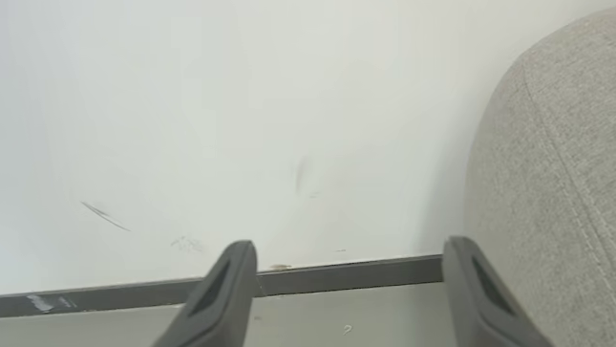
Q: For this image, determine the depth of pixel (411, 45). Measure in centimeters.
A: I'd say 38.9 cm.
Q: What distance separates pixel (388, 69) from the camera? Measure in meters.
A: Looks like 0.404 m.
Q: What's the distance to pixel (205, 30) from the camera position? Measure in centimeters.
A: 40.4 cm from the camera.
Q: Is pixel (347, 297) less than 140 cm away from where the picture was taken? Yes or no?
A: Yes
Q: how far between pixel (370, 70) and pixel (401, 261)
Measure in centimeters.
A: approx 23.6 cm
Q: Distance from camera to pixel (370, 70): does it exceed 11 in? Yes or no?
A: Yes
